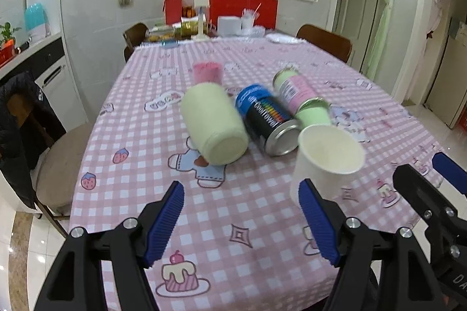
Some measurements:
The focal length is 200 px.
Q: How wide do my fingers need to spread to hold the pale green roll at pixel (214, 124)?
A) 1.5in B) 2.7in
A: B
Q: What depth would a depth sensor at the camera report for the pink cup at pixel (203, 71)?
A) 14.2in B) 4.6in C) 2.6in D) 8.1in
A: A
